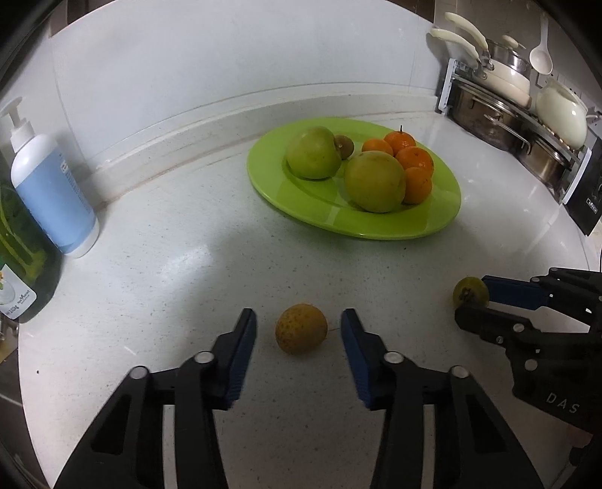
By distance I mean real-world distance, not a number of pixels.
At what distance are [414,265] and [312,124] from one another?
0.221 metres

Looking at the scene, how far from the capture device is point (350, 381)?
113 mm

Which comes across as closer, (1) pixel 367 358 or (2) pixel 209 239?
(1) pixel 367 358

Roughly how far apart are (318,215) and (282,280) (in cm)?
5.2

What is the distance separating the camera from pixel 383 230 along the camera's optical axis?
0.155 metres

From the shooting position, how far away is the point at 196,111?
224mm

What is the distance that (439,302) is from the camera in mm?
141

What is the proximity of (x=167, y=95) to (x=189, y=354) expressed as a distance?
26.9 cm

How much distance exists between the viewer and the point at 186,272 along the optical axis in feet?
0.512

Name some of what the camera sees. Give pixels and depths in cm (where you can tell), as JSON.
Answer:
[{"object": "small speckled yellow-orange fruit", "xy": [301, 329], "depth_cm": 11.0}, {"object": "lime-green plate", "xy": [280, 199], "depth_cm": 17.3}, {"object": "white-and-blue pump bottle", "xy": [53, 188]}]

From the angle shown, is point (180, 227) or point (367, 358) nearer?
point (367, 358)

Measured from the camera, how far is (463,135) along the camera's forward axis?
1.193 ft

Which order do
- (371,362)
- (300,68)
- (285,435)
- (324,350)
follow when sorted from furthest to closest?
(300,68)
(324,350)
(285,435)
(371,362)

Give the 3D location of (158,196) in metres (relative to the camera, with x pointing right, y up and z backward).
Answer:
(-0.154, 0.066, -0.215)

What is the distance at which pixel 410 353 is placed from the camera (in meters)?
0.121

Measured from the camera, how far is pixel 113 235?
0.181m

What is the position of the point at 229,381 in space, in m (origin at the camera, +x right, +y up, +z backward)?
(-0.024, -0.043, -0.068)

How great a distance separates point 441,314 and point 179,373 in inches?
6.15
